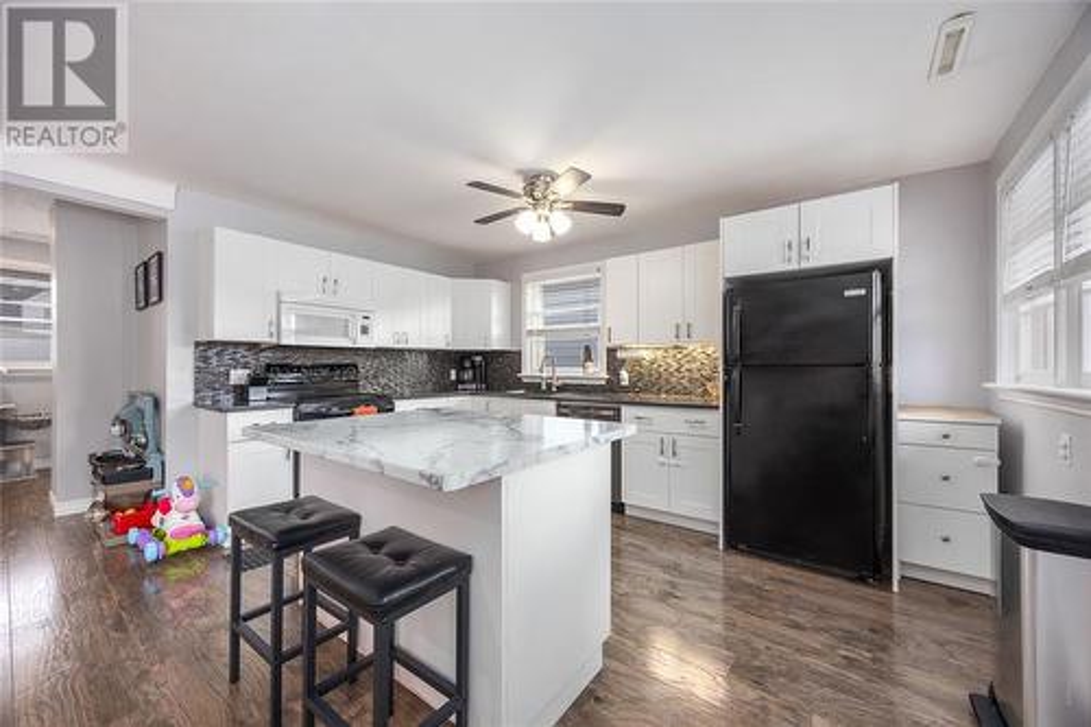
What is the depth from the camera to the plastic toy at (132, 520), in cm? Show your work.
Opposite edges: (109, 524), (155, 511)
Real size across the line of sight ≈ 33.4 cm
Size in pixels = √((155 − 109)² + (524 − 511)²) = 48 px
Focal length ≈ 440 px
Distance = focal length × real size / size in pixels = 440 × 33.4 / 48 = 306.2 cm
